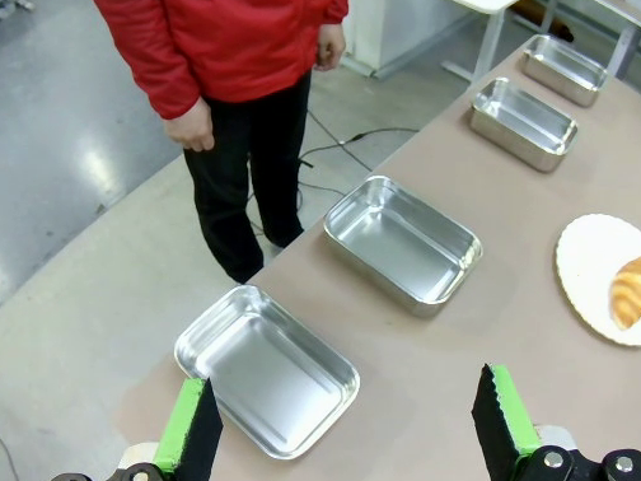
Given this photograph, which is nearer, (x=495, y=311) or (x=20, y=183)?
(x=495, y=311)

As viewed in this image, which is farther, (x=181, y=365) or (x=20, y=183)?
(x=20, y=183)

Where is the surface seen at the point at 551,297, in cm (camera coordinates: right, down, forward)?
(31.7, 7.5, 57.8)

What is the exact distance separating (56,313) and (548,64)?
5.660ft

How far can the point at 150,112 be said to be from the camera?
213.3 cm

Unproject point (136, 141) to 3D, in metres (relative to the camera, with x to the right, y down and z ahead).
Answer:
(-0.857, -0.469, 2.018)

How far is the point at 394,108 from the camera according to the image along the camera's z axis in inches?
84.48

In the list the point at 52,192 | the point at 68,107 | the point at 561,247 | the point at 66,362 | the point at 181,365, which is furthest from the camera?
the point at 68,107

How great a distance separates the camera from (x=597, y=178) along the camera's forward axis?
71.0cm

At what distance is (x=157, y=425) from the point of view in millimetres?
471

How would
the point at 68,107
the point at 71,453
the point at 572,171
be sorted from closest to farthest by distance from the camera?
the point at 572,171, the point at 71,453, the point at 68,107

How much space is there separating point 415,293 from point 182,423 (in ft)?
1.613

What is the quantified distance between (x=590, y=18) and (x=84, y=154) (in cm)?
374.3

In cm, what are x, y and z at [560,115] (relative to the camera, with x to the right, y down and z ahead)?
(42.9, -22.8, 73.3)

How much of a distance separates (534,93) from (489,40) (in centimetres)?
67.6

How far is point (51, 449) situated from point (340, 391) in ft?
4.198

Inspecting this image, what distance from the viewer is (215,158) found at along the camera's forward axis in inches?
40.33

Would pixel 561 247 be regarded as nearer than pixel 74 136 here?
Yes

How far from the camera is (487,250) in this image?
0.620 metres

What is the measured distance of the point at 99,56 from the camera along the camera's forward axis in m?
2.471

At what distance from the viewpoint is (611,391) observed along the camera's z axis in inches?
19.61

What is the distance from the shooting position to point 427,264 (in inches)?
23.65

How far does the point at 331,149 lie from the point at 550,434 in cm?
192.8
